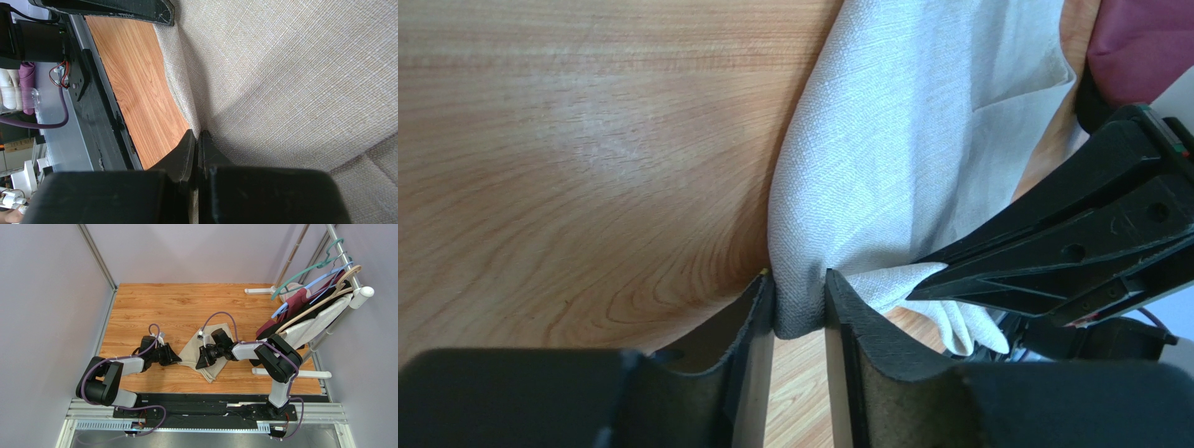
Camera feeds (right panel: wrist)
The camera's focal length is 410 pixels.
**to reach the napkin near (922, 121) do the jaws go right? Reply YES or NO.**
YES

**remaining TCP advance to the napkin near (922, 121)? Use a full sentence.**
Moving straight along its axis, the tool tip reaches the level of the napkin near (922, 121) after 0.081 meters.

